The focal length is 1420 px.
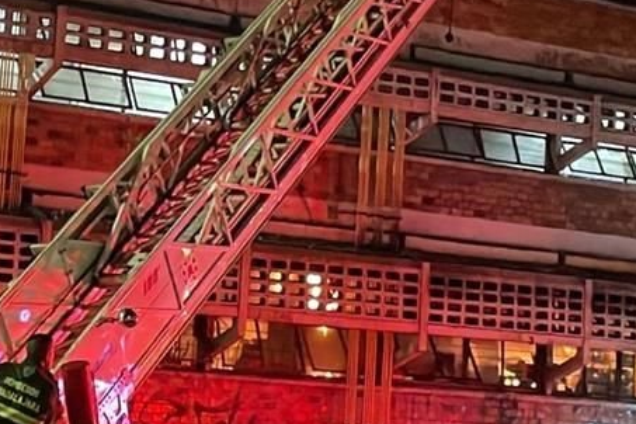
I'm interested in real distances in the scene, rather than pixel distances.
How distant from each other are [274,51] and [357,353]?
3695mm

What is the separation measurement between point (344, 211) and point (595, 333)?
3.14m

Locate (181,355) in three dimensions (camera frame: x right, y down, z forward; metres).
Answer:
(-1.30, 1.38, 13.55)

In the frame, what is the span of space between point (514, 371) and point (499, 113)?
2868mm

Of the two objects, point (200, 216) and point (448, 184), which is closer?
point (200, 216)

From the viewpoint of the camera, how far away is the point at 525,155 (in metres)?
15.7

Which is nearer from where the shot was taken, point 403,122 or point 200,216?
point 200,216

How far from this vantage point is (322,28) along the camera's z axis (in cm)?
1179

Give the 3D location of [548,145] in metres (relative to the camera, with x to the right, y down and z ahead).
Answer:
(2.49, -0.72, 15.75)

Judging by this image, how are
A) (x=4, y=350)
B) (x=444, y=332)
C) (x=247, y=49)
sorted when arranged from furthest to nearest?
(x=444, y=332) → (x=247, y=49) → (x=4, y=350)

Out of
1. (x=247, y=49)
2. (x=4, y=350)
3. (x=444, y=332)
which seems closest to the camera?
(x=4, y=350)

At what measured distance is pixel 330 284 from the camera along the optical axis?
13.7m

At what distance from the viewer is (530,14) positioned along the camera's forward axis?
15.4 metres

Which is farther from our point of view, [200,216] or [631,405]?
[631,405]

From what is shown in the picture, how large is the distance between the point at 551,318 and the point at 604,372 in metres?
1.58

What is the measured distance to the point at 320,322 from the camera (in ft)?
44.6

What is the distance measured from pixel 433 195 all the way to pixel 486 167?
70cm

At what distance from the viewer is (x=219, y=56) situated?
12747 millimetres

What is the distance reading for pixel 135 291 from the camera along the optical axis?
9951 millimetres

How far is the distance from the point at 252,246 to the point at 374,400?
2220 mm

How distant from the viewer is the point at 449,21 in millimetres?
14896

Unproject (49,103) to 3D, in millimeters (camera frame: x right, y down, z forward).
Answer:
(-2452, -999, 12909)

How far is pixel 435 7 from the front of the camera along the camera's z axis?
1472 centimetres
